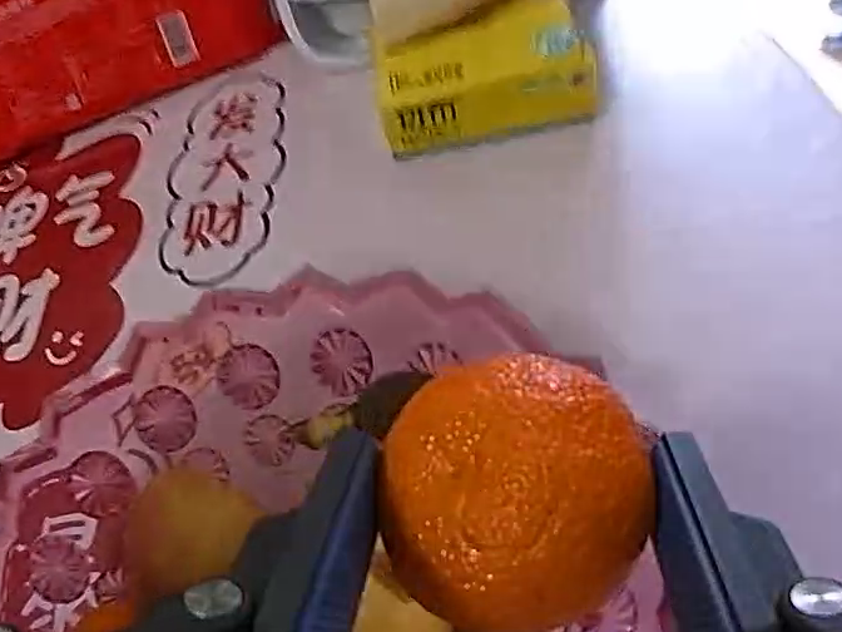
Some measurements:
Would the gripper, opening to 4 cm, be wide enough for the yellow box near (513, 69)? True or false?
Answer:
False.
So if the red package near (150, 1) were to go to where the yellow box near (513, 69) is, what's that move in the camera's left/right, up/down and forward/back? A rough figure will do.
Answer:
Right: 28 cm / down: 8 cm / back: 7 cm.
